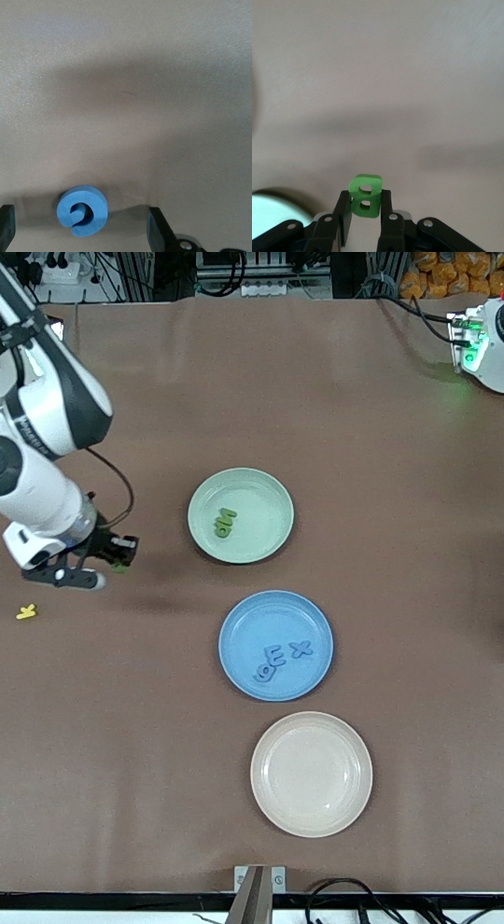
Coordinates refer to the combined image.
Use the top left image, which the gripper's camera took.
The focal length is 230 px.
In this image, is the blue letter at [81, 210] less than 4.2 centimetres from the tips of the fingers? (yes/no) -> yes
